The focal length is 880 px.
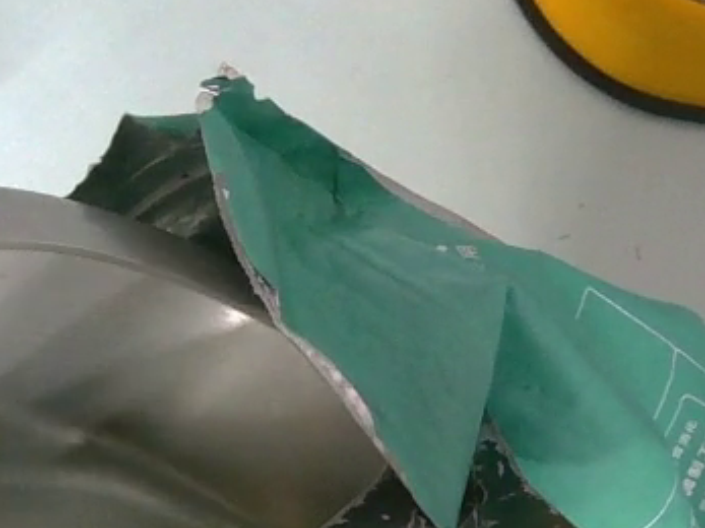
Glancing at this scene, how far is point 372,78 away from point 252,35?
5.9cm

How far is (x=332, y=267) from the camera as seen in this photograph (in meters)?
0.13

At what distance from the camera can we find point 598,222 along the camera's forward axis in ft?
1.37

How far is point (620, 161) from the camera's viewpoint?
0.42m

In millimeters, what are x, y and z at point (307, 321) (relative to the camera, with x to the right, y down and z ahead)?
(-6, 8, 115)

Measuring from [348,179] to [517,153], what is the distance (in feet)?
0.93

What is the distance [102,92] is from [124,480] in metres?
0.29

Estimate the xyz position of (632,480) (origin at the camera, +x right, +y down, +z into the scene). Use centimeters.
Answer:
(5.3, 4.1, 15.7)

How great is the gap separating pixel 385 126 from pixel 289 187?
285 mm

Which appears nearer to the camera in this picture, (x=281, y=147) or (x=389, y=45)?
(x=281, y=147)

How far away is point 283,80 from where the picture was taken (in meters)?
0.42

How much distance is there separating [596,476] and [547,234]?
273 millimetres

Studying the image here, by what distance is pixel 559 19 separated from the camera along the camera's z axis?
416mm

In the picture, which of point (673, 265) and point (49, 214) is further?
point (673, 265)

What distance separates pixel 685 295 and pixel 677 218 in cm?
3.8

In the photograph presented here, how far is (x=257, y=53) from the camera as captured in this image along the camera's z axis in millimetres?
423

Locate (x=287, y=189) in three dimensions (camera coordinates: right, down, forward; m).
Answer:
(-0.010, -0.012, 0.143)

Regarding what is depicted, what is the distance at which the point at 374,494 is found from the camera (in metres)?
0.10

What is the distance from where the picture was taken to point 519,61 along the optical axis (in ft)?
1.39

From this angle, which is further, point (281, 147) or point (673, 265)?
point (673, 265)

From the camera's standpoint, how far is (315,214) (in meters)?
0.14
